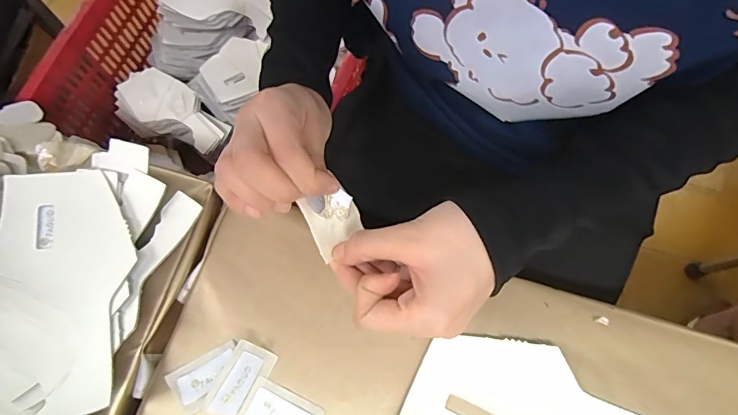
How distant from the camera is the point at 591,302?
337 mm

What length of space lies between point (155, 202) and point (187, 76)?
501mm

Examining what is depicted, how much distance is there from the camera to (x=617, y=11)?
0.23 meters

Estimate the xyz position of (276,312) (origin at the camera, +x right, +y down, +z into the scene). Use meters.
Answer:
(-0.072, 0.081, 0.337)

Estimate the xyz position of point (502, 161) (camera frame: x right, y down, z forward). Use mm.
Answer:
(113, -39, 386)

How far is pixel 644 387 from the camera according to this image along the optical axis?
1.034ft

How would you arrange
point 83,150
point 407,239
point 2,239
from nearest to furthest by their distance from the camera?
point 407,239 < point 2,239 < point 83,150

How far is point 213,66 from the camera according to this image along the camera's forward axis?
0.72 metres

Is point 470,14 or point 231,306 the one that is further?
point 231,306

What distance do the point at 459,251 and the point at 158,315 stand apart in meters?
0.24

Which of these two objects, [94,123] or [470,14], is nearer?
[470,14]

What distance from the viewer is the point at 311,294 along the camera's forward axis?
0.34 meters

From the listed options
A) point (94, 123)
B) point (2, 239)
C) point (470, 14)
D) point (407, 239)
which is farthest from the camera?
point (94, 123)

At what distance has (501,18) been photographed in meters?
0.27

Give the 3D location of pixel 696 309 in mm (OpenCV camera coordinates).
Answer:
(717, 225, 990)

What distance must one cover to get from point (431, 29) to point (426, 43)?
11 mm

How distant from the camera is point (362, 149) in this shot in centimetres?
44.0

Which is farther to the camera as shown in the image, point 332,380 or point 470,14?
point 332,380

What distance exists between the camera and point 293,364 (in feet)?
1.06

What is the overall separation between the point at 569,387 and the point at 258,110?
0.28m

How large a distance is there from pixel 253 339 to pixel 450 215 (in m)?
0.18

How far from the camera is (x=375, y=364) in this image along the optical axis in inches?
12.73

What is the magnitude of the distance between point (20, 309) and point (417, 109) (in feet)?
1.16
